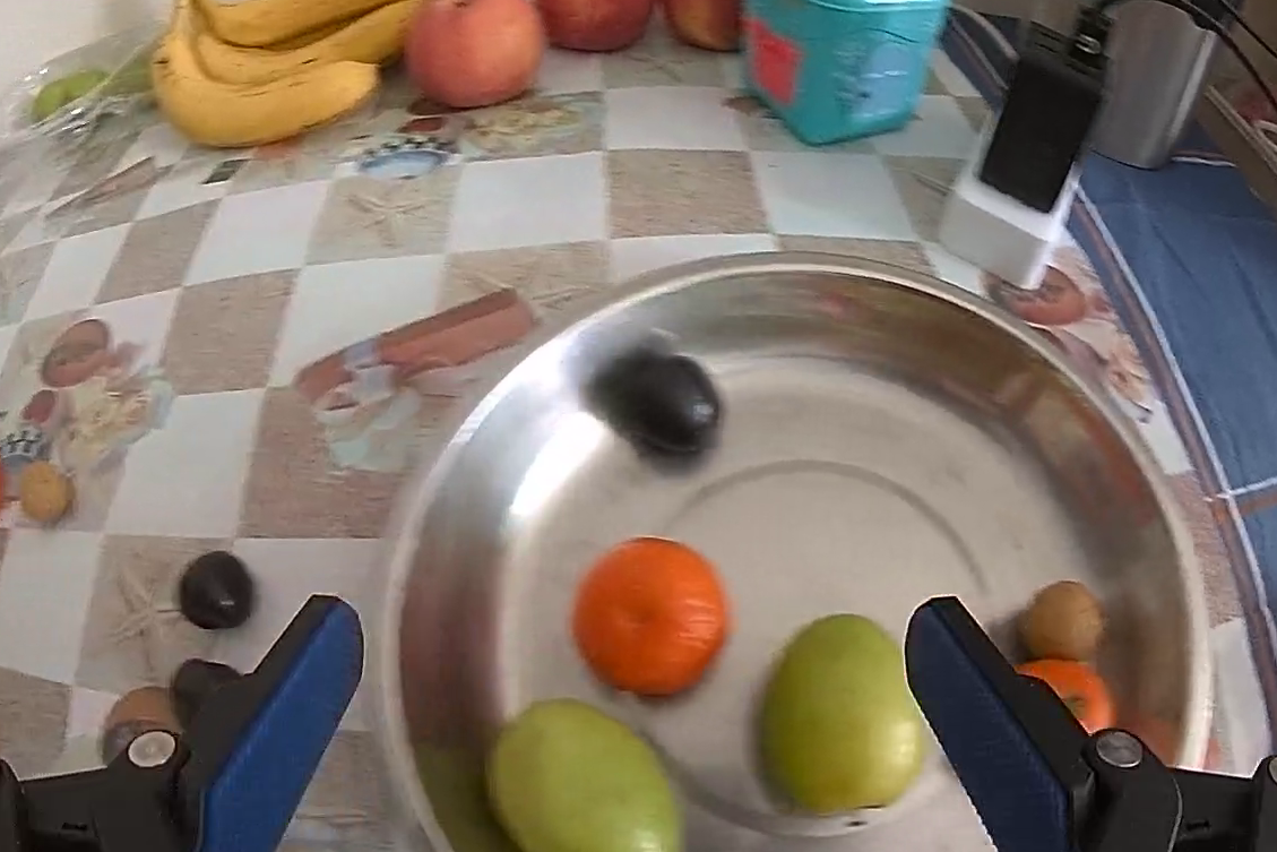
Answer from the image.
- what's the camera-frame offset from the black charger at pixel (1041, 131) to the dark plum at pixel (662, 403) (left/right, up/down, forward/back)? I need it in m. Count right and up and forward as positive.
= (-0.145, -0.102, -0.004)
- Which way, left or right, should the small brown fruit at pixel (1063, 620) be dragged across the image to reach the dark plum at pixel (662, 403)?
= left
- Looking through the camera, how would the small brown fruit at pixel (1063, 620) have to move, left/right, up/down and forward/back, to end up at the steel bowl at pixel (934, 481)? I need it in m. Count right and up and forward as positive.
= (-0.022, +0.035, +0.049)
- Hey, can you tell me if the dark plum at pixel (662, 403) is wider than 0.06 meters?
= no
